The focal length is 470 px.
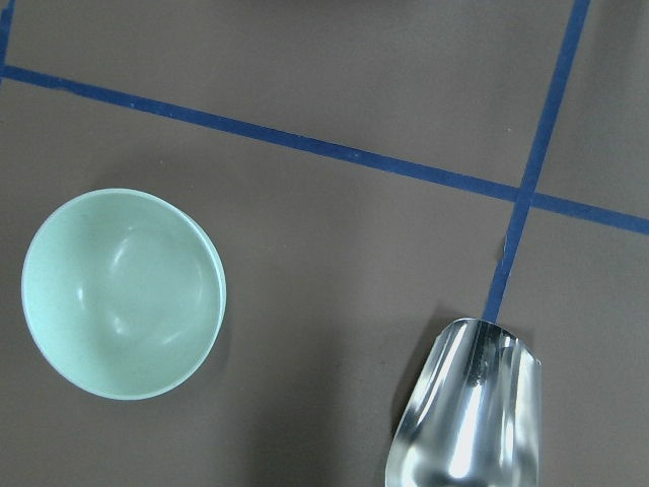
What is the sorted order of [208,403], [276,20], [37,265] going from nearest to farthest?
[37,265] → [276,20] → [208,403]

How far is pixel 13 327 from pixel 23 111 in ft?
0.552

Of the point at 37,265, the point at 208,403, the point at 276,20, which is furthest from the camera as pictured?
the point at 208,403

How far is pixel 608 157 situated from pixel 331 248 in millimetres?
196

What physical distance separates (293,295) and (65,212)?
0.525ft

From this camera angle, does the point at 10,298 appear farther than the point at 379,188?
Yes

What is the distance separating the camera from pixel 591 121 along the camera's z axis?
311 mm

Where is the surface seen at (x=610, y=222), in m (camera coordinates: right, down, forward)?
(0.192, -0.013, 0.315)

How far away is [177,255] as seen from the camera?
0.343 metres

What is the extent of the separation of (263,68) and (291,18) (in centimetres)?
3.9

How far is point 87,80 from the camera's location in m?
0.348

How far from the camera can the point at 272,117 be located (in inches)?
13.16

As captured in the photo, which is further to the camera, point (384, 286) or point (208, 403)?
point (208, 403)

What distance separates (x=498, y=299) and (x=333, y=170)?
0.146 meters

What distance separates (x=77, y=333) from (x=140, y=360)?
1.90 inches

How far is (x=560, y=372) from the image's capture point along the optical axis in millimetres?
326

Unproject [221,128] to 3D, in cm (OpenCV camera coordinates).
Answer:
(-7.5, -8.2, 33.9)

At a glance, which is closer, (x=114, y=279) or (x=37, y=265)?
(x=37, y=265)

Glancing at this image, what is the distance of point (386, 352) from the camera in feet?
1.106

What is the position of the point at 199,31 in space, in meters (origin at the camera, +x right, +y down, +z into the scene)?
(-0.091, -0.150, 0.335)

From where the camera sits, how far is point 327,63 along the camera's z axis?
32.7 centimetres

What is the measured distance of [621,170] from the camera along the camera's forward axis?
0.312 meters

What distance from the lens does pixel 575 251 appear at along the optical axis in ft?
1.044
